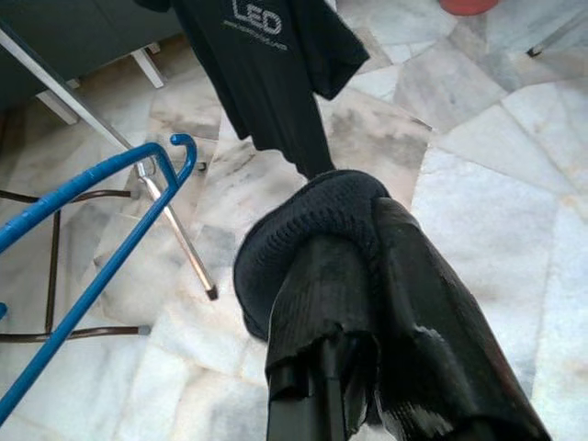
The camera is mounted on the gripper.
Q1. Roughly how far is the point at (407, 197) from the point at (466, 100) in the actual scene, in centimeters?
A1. 36.8cm.

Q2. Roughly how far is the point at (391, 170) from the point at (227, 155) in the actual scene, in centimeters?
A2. 53.2cm.

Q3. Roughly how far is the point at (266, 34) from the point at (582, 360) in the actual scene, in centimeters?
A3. 86.1cm.

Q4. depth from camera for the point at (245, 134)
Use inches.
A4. 35.8in.

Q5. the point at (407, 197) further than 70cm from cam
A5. Yes.

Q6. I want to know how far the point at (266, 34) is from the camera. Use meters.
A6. 0.551m.

